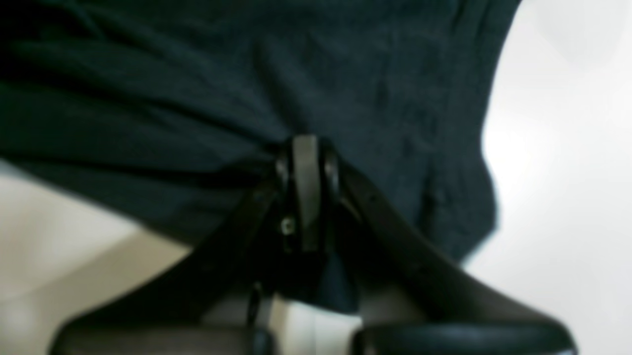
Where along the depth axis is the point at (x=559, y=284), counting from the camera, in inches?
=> Depth: 5.3 inches.
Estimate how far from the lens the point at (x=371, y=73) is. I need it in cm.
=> Somewhere near 12.6 centimeters.
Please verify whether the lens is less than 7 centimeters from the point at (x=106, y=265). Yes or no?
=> no
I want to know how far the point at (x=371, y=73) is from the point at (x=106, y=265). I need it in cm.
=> It comes to 13.7 centimeters.
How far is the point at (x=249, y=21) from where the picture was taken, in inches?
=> Roughly 4.7 inches from the viewpoint.
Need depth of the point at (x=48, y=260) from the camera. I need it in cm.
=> Roughly 10.1 centimeters from the viewpoint.
